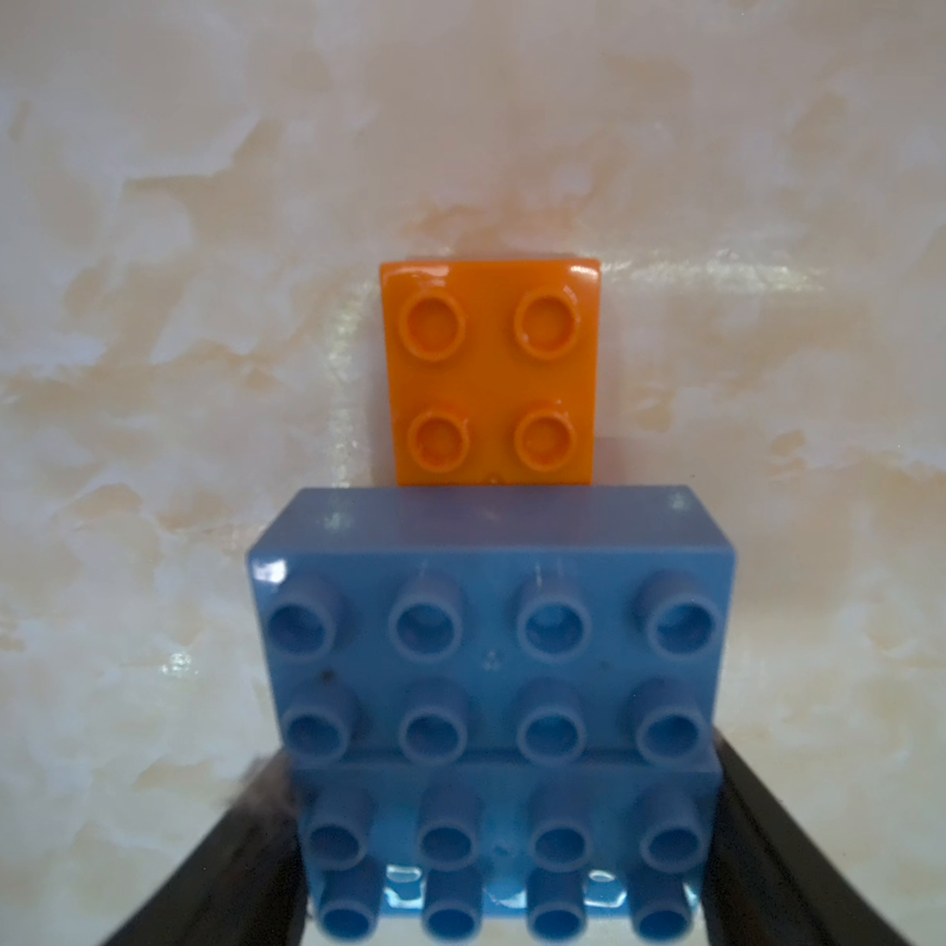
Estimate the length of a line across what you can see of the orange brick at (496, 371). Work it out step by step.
Physical size ≈ 3.3 cm
Endpoints: (389, 372), (595, 371)
Size in pixels = √((595 - 389)² + (372 - 371)²) = 206 px
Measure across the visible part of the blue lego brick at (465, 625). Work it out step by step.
Physical size ≈ 6.3 cm
Endpoints: (260, 625), (724, 625)
Size in pixels = 724 - 260 = 464 px
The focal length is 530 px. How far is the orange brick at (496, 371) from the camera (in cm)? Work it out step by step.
Depth = focal length · physical size / size in pixels = 530 · 3.3 / 206 = 8.5 cm
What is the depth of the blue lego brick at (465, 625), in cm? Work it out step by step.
Depth = focal length · physical size / size in pixels = 530 · 6.3 / 464 = 7.2 cm
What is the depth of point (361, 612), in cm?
7.3
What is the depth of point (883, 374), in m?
0.099
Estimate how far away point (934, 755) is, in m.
0.128
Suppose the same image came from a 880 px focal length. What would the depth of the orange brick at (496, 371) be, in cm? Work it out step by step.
Depth = focal length · physical size / size in pixels = 880 · 3.3 / 206 = 14.1 cm
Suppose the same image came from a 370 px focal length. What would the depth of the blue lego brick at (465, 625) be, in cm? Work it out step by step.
Depth = focal length · physical size / size in pixels = 370 · 6.3 / 464 = 5.0 cm
